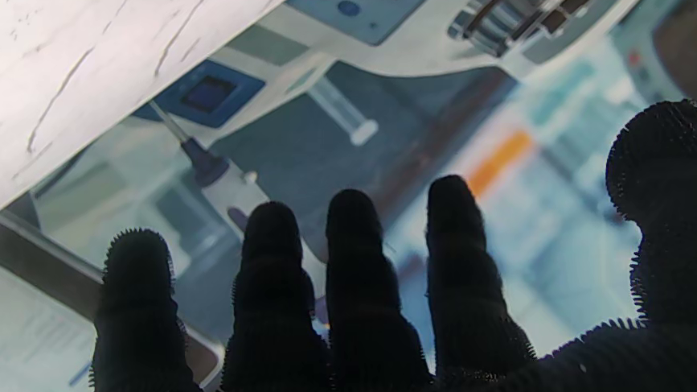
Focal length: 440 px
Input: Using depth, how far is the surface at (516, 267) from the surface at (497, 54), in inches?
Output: around 11.4 in
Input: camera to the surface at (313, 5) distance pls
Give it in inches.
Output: around 22.4 in
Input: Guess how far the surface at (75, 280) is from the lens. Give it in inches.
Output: around 20.4 in
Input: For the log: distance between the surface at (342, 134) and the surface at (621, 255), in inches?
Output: around 16.1 in
